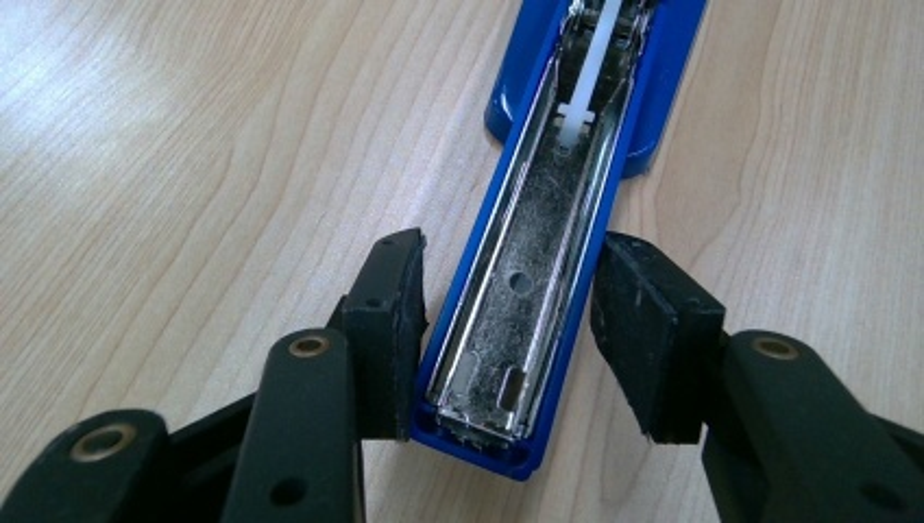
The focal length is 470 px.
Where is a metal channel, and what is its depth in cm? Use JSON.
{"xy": [487, 391], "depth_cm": 8.4}
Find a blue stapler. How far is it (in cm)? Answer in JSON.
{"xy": [596, 59], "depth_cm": 10.0}
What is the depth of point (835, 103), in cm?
14.3
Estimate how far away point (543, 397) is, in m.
0.08
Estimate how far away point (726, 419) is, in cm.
6.7
